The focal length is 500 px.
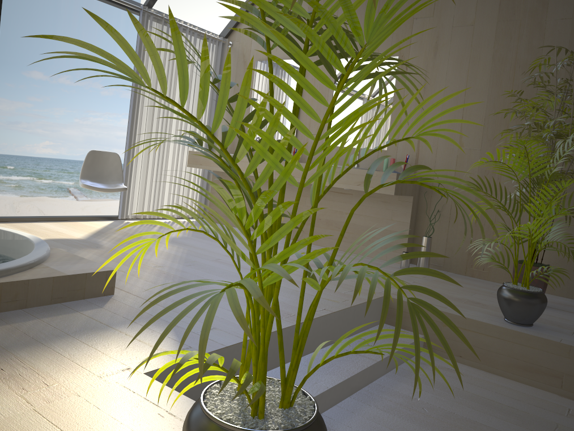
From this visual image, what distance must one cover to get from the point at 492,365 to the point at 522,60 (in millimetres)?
2435

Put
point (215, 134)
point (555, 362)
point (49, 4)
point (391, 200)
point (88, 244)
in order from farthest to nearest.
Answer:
point (49, 4) > point (215, 134) > point (391, 200) > point (88, 244) > point (555, 362)

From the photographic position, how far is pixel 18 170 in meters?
13.5

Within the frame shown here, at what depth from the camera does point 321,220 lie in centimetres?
486

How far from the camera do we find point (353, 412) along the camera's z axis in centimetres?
215

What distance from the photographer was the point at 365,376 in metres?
2.41

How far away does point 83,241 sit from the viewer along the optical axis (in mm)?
3737

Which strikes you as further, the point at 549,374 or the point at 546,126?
the point at 546,126

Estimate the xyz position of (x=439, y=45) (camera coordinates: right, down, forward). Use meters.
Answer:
(1.33, -1.48, 4.28)

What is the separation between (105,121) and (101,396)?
14393mm

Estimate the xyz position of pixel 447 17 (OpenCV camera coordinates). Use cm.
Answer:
(139, -171, 423)

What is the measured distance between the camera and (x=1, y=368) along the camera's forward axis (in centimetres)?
159

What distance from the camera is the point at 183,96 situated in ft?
2.68

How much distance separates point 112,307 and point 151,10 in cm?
351

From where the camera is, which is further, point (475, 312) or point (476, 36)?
point (476, 36)

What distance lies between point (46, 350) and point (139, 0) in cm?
1502

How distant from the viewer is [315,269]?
3.73 m

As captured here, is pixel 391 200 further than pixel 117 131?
No

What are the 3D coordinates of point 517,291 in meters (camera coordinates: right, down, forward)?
(1.25, 0.41, 2.76)

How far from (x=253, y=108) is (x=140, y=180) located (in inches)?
57.0

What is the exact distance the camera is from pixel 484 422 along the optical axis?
2.21m

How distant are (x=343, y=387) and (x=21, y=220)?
3267 mm

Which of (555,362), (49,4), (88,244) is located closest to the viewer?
(555,362)
